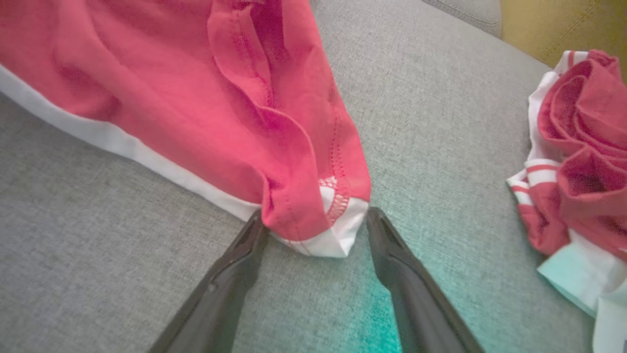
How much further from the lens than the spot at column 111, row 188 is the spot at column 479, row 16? ~0.312 m
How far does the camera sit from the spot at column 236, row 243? ~0.084 m
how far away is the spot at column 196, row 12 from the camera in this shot ~0.113 m
